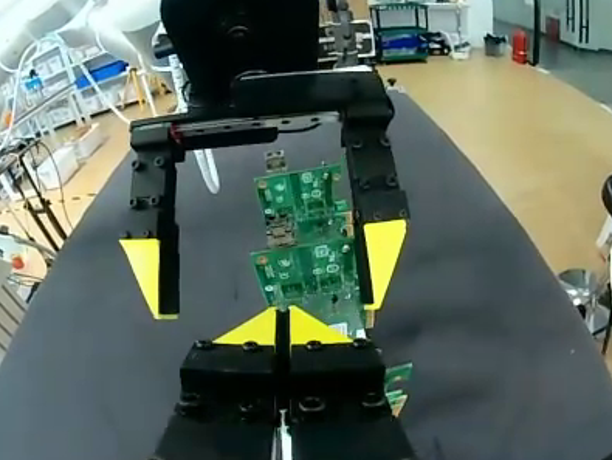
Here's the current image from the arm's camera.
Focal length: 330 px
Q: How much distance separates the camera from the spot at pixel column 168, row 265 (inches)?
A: Approximately 5.5 in.
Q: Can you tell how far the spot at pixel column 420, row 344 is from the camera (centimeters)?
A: Roughly 26.4 cm from the viewpoint.
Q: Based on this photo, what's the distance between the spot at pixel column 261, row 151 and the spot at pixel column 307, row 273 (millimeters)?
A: Somewhere around 436 mm.
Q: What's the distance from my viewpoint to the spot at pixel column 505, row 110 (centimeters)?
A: The spot at pixel column 505, row 110 sits about 221.5 cm away.
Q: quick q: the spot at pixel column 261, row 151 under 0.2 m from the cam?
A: No.
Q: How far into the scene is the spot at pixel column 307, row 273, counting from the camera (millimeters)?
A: 191 mm from the camera.
